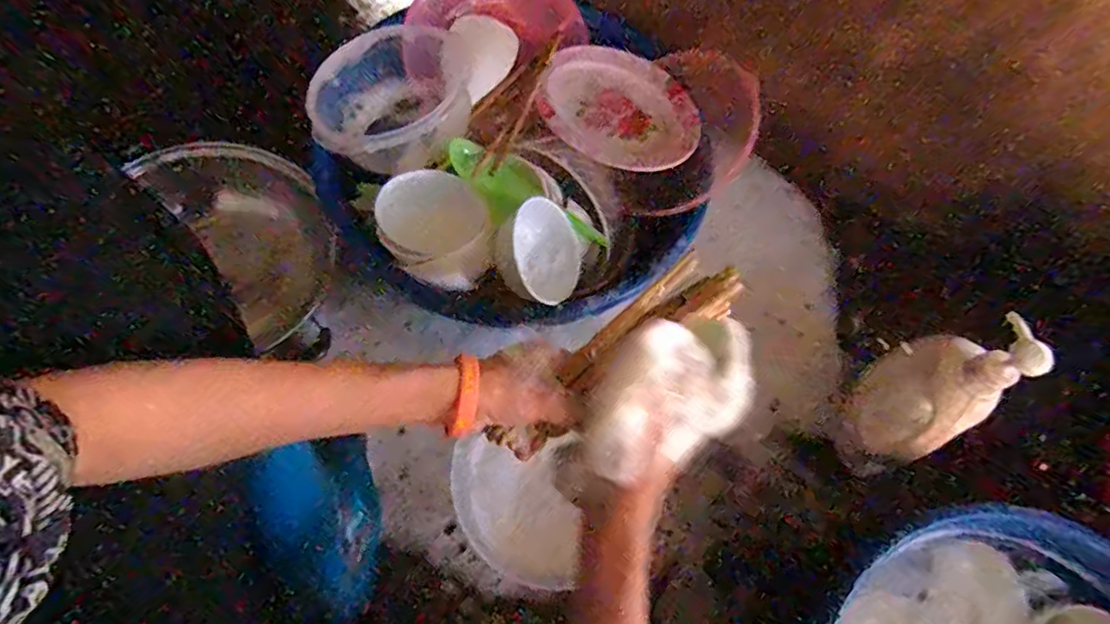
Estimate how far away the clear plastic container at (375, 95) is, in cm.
68.7
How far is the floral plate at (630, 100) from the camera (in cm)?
70.7
